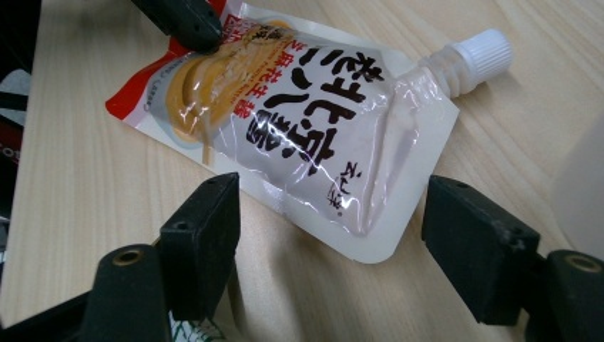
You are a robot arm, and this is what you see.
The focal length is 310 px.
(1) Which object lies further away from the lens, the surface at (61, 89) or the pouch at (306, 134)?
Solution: surface at (61, 89)
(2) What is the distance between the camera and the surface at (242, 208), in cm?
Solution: 12.6
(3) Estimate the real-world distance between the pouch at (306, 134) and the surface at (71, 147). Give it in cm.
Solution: 13.5
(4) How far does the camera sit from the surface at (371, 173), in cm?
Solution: 11.0
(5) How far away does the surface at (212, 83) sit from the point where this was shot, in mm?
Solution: 137
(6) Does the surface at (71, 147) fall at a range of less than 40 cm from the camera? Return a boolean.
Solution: true
